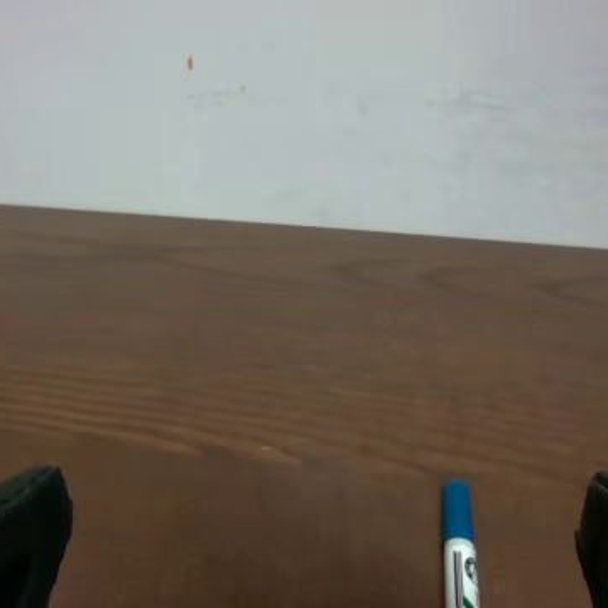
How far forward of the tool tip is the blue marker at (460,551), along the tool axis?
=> 0.111m
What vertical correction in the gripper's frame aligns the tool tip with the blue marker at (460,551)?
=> down by 0.148m
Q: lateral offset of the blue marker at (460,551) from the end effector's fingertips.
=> right by 0.067m
